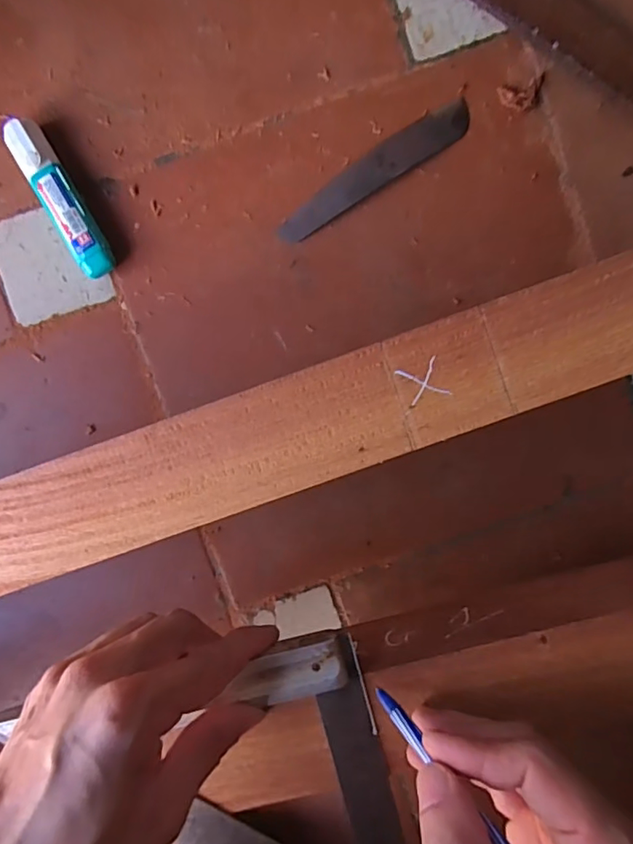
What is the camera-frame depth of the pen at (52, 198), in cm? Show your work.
Edges: (11, 117), (105, 275)
Actual span across the view ≈ 11.9 cm
Span in the image = √((105 - 11)² + (275 - 117)²) = 184 px
Focal length ≈ 530 px
Distance from the camera = focal length · actual span / span in the image = 530 · 11.9 / 184 = 34.3 cm
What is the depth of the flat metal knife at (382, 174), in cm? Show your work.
Edges: (278, 231), (468, 111)
Actual span across the view ≈ 14.6 cm
Span in the image = √((468 - 278)² + (231 - 111)²) = 225 px
Distance from the camera = focal length · actual span / span in the image = 530 · 14.6 / 225 = 34.4 cm
